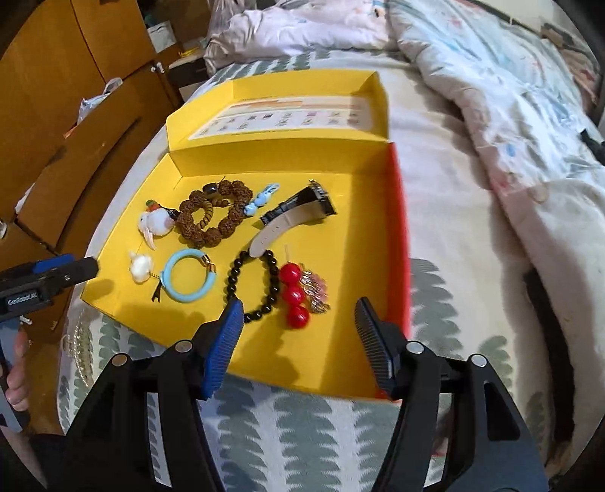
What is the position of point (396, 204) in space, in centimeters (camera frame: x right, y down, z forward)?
(9.0, -3.5, 20.0)

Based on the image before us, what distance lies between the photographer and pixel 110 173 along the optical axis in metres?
0.790

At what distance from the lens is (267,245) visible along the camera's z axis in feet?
0.753

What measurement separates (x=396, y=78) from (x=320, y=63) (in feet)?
0.696

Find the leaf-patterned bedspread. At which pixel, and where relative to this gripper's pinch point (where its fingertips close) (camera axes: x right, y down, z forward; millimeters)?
(303, 424), offset (3, 112, 21)

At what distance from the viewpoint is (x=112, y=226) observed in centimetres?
31.4

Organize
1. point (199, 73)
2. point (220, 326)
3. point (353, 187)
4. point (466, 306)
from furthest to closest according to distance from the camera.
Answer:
1. point (199, 73)
2. point (353, 187)
3. point (466, 306)
4. point (220, 326)

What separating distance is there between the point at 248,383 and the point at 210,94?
1.585ft

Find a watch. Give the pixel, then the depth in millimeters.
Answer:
(299, 212), 239 millimeters

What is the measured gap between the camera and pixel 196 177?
344mm

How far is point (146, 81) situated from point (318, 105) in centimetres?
139.2

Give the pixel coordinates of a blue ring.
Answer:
[189,280]

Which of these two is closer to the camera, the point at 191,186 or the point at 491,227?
the point at 491,227

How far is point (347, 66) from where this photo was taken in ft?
1.598

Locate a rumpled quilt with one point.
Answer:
[529, 133]

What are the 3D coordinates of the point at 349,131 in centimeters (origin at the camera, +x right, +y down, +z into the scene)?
(6.4, -13.7, 26.1)

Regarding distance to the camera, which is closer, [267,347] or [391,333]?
[391,333]

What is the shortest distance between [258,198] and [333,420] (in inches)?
9.34

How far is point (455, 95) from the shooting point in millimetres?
301

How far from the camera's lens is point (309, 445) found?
0.464 feet

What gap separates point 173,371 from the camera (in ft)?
0.199

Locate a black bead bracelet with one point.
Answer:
(253,284)

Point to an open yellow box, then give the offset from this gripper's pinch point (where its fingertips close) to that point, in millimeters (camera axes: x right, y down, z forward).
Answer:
(340,363), offset (33, 60, 39)
